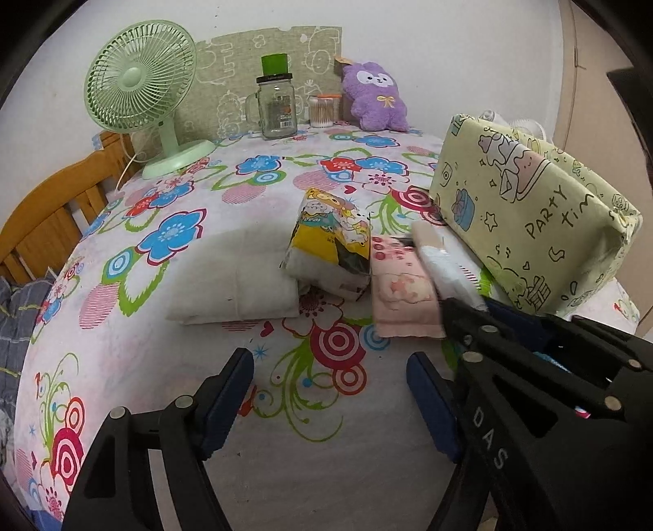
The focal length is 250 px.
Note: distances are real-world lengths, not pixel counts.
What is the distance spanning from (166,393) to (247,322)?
0.067m

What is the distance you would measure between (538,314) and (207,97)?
2.300ft

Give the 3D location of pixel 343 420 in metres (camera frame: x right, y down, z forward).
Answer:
(0.007, 0.063, 0.106)

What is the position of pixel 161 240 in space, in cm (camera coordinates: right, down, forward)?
(-17.0, -4.6, 21.0)

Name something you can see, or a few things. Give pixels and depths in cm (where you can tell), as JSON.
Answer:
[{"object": "yellow cartoon tissue pack", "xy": [330, 249], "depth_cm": 13.4}, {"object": "pink pouch", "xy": [402, 297], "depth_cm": 14.2}, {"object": "purple plush", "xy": [376, 97], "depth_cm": 43.0}, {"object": "cotton swab tub", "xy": [322, 110], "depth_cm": 46.8}, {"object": "green desk fan", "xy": [138, 97]}, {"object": "folded white cloth", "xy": [236, 281], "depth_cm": 14.1}]

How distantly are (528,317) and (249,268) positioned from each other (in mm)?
158

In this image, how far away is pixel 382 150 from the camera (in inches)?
14.15

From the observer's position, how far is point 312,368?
12.5 centimetres

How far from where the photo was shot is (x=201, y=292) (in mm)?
137

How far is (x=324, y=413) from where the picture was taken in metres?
0.108

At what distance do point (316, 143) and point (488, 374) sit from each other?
17.29 inches

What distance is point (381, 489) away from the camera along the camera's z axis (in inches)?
3.20

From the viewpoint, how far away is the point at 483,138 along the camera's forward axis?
0.128 m

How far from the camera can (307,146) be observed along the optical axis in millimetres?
385

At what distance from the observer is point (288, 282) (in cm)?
14.0

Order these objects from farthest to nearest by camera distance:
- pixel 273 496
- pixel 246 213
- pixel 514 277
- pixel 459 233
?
pixel 246 213 → pixel 459 233 → pixel 514 277 → pixel 273 496

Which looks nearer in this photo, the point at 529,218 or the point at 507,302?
the point at 529,218

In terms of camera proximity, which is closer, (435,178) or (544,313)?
(544,313)
